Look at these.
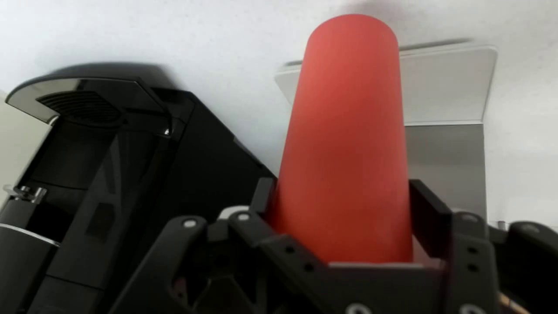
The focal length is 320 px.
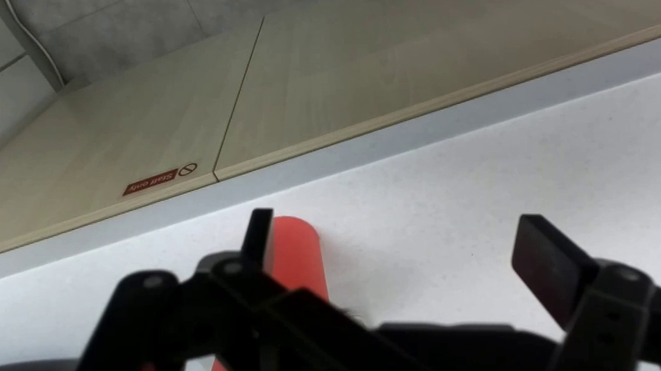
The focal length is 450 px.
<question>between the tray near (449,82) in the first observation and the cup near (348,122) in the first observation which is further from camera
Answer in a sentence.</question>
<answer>Comparing the cup near (348,122) in the first observation and the tray near (449,82) in the first observation, the more distant object is the tray.</answer>
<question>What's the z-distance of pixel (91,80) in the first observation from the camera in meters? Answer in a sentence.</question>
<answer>In camera coordinates, pixel (91,80) in the first observation has a depth of 0.348 meters.</answer>
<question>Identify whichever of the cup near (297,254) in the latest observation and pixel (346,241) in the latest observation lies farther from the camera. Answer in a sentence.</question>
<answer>When the cup near (297,254) in the latest observation and pixel (346,241) in the latest observation are compared by camera distance, the farther is pixel (346,241) in the latest observation.</answer>
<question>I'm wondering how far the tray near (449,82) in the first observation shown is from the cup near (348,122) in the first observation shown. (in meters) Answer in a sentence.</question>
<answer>The cup near (348,122) in the first observation shown and the tray near (449,82) in the first observation shown sit about 0.160 meters from each other.</answer>
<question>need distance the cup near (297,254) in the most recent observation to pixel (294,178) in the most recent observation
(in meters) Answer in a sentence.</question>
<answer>Pixel (294,178) in the most recent observation lies at a distance from the cup near (297,254) in the most recent observation of about 0.066 meters.</answer>
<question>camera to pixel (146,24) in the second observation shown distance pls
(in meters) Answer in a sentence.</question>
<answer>Pixel (146,24) in the second observation shown lies at roughly 1.168 meters from the camera.</answer>
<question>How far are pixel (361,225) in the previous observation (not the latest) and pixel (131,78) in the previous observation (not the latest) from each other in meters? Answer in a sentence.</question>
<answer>Pixel (361,225) in the previous observation (not the latest) and pixel (131,78) in the previous observation (not the latest) sit about 0.298 meters from each other.</answer>
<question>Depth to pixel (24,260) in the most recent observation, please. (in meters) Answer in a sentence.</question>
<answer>The camera is separated from pixel (24,260) in the most recent observation by 0.426 meters.</answer>
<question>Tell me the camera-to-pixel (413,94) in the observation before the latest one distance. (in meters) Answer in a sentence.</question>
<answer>Along the camera's viewing axis, pixel (413,94) in the observation before the latest one is 0.286 meters out.</answer>
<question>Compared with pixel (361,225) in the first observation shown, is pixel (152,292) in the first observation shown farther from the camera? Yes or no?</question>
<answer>No</answer>
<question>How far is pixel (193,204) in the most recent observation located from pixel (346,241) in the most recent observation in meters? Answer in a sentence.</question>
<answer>In the real scene, pixel (193,204) in the most recent observation and pixel (346,241) in the most recent observation are separated by 0.141 meters, point to point.</answer>
